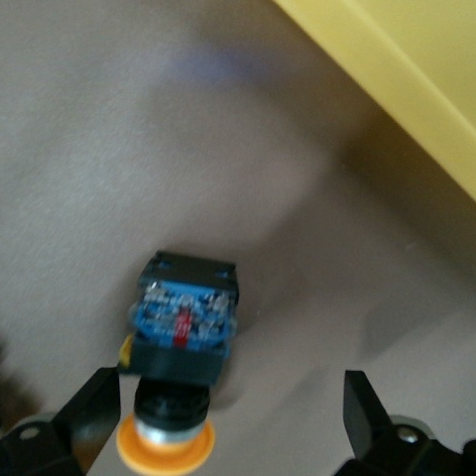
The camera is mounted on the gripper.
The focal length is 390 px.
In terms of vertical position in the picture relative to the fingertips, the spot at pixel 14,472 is further down.
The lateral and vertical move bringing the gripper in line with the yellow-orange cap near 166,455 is 26 mm to the left and 20 mm down.
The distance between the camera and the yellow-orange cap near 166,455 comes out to 145 mm.
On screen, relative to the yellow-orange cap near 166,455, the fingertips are higher.
